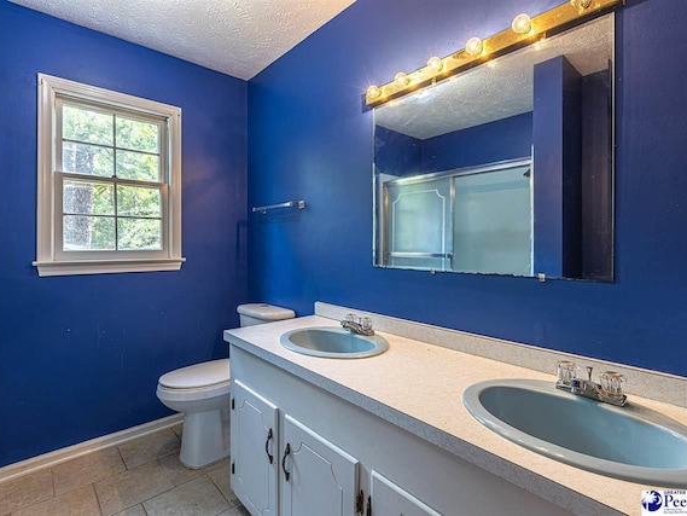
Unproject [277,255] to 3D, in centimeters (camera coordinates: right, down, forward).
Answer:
(-45, -2, 238)

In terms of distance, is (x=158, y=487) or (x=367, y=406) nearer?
(x=367, y=406)

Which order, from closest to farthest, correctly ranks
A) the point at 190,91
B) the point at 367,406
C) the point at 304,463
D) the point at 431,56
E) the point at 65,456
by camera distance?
the point at 367,406, the point at 304,463, the point at 431,56, the point at 65,456, the point at 190,91

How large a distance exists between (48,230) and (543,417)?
94.5 inches

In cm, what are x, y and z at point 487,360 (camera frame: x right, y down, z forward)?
(50, 36, 126)

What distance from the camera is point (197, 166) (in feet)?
7.94

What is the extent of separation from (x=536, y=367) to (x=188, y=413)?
5.68ft

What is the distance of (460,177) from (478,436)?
970 mm

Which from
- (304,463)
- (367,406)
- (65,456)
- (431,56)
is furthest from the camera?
(65,456)

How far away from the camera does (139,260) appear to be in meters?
2.17

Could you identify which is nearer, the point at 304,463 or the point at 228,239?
the point at 304,463

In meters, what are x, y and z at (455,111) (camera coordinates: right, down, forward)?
(0.45, -0.58, 1.43)

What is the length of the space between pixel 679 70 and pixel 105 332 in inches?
107

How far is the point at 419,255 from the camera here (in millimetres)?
1555

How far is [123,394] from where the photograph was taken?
2140 mm

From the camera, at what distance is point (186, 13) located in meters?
1.85

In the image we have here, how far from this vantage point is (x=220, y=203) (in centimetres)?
254

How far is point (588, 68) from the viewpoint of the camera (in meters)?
1.08

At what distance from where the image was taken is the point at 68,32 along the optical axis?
191 cm

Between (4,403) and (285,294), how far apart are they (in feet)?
5.13

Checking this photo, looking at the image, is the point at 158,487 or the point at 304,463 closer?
the point at 304,463

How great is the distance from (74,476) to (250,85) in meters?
2.68

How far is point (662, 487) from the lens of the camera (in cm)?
60
